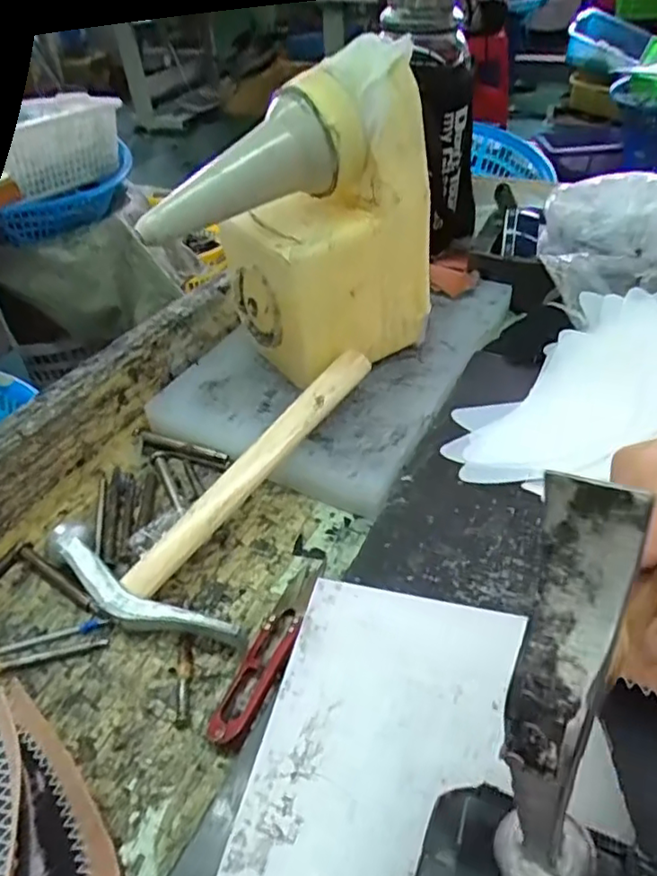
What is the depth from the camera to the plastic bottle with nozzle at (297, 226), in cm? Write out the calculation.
Opposite edges: (150, 244), (377, 34)
Actual size across the line of sight ≈ 21.8 cm
Size in the image = sqrt((377 - 150)^2 + (244 - 34)^2) = 309 px
Focal length ≈ 620 px
Depth = focal length * actual size / size in the image = 620 * 21.8 / 309 = 43.7 cm
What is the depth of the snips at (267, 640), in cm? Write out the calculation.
Opposite edges: (318, 557), (216, 748)
Actual size across the line of sight ≈ 12.2 cm
Size in the image = sqrt((318 - 216)^2 + (748 - 557)^2) = 217 px
Depth = focal length * actual size / size in the image = 620 * 12.2 / 217 = 34.9 cm
